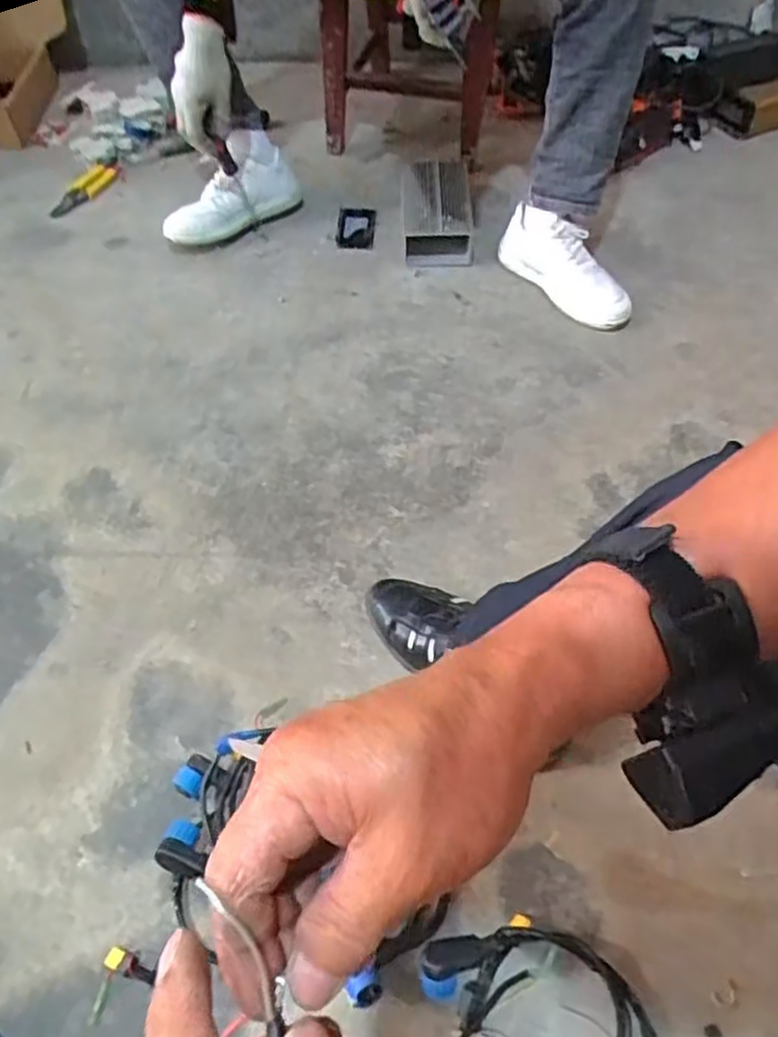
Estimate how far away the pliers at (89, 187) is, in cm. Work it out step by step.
Edges: (51, 217), (116, 163)
Actual span across the view ~ 15.3 cm
Span in pixels = sqrt((116 - 51)**2 + (217 - 163)**2) = 85 px
Focal length ~ 710 px
Distance = focal length * actual span / span in pixels = 710 * 15.3 / 85 = 127.8 cm
